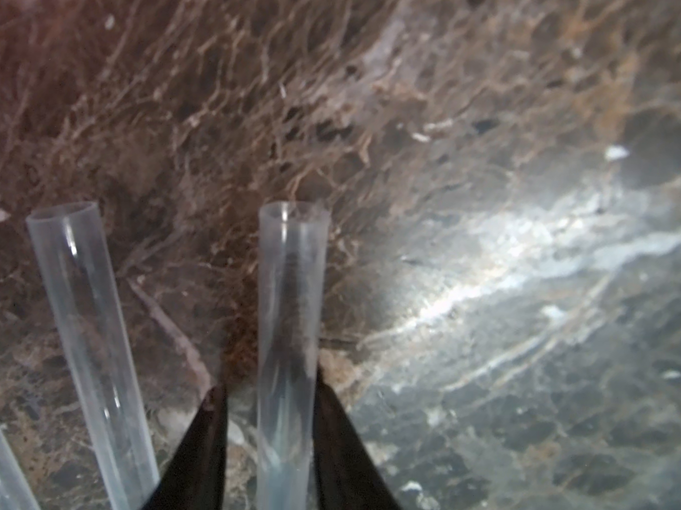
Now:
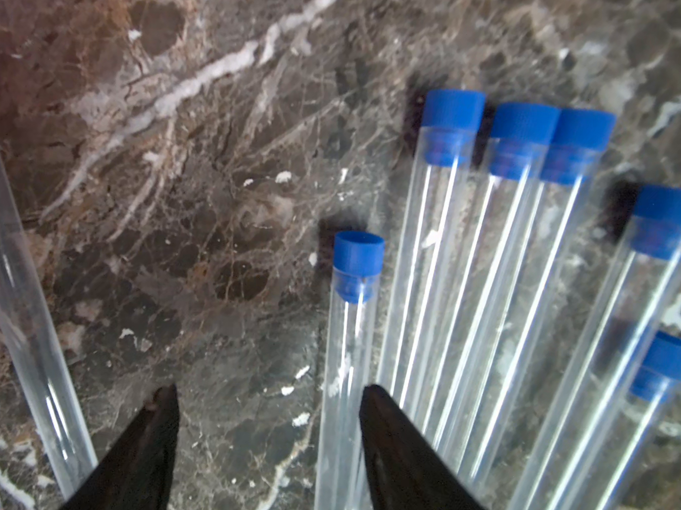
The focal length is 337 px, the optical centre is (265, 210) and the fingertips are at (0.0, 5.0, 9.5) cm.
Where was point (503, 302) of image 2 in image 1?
out of view
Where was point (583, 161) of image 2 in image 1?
out of view
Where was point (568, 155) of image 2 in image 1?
out of view
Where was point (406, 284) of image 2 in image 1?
out of view
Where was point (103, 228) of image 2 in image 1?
[441, 375]
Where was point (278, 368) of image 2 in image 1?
out of view
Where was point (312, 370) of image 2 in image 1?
out of view
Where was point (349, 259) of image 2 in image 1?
out of view
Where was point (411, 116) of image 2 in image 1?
out of view
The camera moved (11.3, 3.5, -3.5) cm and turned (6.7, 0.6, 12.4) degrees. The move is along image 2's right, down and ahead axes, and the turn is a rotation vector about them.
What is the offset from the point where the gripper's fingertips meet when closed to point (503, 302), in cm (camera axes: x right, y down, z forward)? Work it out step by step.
Match in image 1: out of view, so can't triangulate
Depth ≈ 11.9 cm
Right of the camera ≈ 8.5 cm
Down from the camera ≈ 3.0 cm
From the fingertips = (right, down, depth) − fingertips = (8.5, 3.0, 11.9) − (0.0, 5.0, 9.5) = (8.5, -2.0, 2.4) cm
Would the fingertips close on that exact spot? no
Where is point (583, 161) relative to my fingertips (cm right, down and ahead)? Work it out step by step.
Match in image 1: out of view, so can't triangulate
Depth ≈ 9.6 cm
Right of the camera = (x − centre x) × depth / focal length = (583 − 265) × 9.6 / 337 = 9.1 cm
Down from the camera = (y − centre y) × depth / focal length = (161 − 210) × 9.6 / 337 = -1.4 cm
From the fingertips = (right, down, depth) − fingertips = (9.1, -1.4, 9.6) − (0.0, 5.0, 9.5) = (9.1, -6.4, 0.1) cm
Would the fingertips close on that exact spot? no
